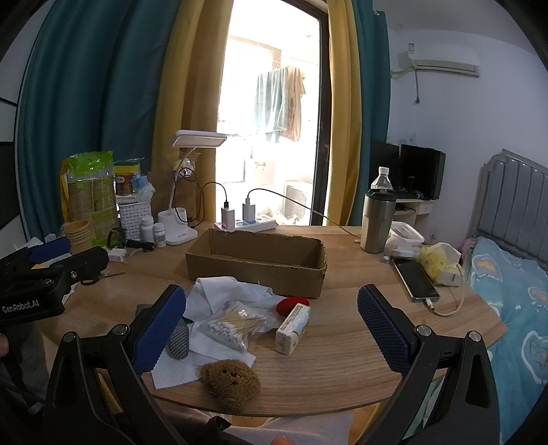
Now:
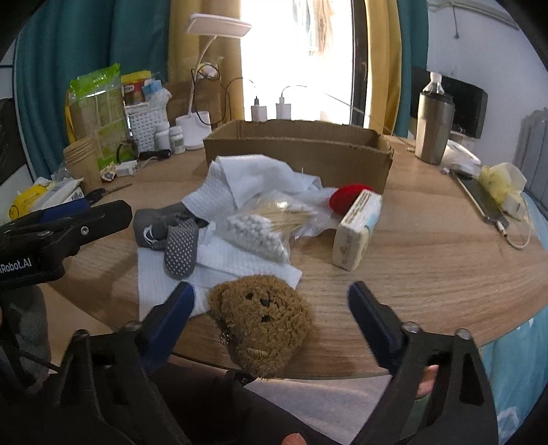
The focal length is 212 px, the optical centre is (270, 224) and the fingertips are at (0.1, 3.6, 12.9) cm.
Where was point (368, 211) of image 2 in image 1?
[297, 320]
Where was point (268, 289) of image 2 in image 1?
[234, 368]
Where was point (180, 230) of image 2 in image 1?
[178, 329]
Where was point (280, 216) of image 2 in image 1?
[241, 322]
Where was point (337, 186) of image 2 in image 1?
[283, 294]
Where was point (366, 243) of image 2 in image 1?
[296, 340]
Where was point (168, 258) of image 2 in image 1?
[172, 347]
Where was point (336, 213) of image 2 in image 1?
[281, 315]
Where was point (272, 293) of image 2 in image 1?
[237, 370]
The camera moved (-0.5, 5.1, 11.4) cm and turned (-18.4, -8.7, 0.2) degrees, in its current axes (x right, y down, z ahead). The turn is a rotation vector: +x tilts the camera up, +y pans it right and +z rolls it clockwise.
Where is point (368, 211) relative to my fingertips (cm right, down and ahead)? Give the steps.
Match in image 1: (297, 320)
Lens distortion: too large to triangulate
Depth by eye ≈ 16.4 cm
Right of the camera ≈ 8.2 cm
Down from the camera ≈ -1.1 cm
Offset = (right, down, depth) − fingertips = (8.2, -1.1, 16.4) − (0.1, 3.6, 12.9) = (8.1, -4.7, 3.5) cm
Is that point where the fingertips would close? no
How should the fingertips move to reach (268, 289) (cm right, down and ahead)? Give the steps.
Match in image 1: (234, 368)
Lens distortion: too large to triangulate
Depth by eye ≈ 13.3 cm
Right of the camera = (x − centre x) × depth / focal length = (268 − 270) × 13.3 / 212 = -0.1 cm
Down from the camera = (y − centre y) × depth / focal length = (289 − 224) × 13.3 / 212 = 4.1 cm
Offset = (right, down, depth) − fingertips = (-0.1, 4.1, 13.3) − (0.1, 3.6, 12.9) = (-0.2, 0.5, 0.4) cm
Is that point where the fingertips would close? yes
